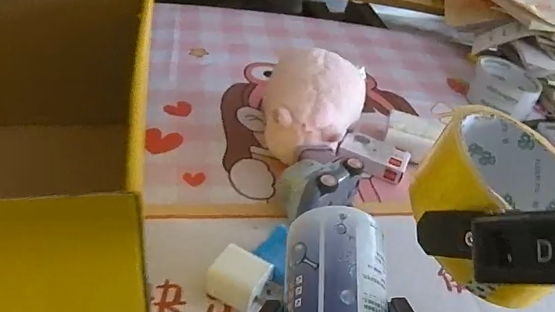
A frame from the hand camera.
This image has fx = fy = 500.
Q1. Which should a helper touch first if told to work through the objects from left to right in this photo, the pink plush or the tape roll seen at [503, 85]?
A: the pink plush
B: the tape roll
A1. A

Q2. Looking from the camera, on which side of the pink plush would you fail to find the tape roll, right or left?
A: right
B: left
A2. B

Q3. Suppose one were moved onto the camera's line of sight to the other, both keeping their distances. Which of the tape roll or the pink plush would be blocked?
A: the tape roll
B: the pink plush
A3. A

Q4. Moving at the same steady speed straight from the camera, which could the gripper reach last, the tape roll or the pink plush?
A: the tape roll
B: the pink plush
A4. A

